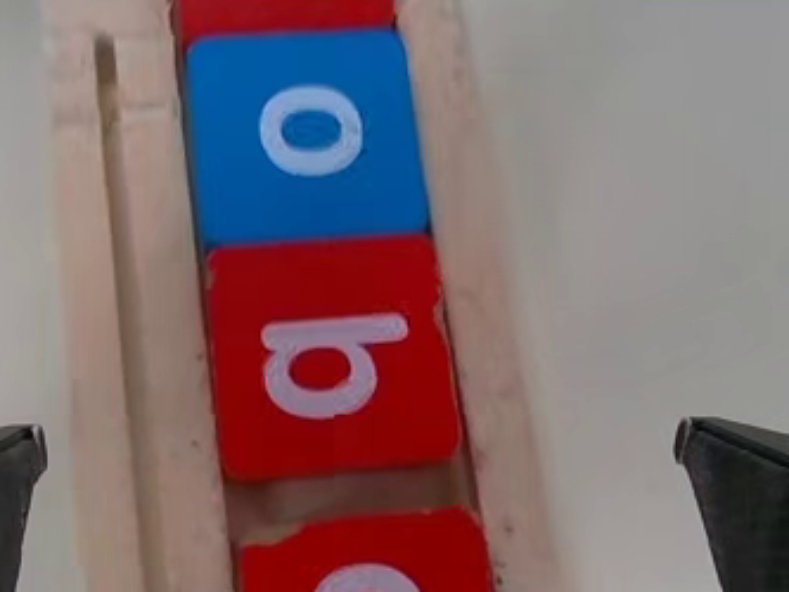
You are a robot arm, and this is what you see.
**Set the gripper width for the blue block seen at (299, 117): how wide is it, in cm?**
Looks like 3.2 cm.

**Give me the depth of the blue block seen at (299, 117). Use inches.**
That's 5.2 in.

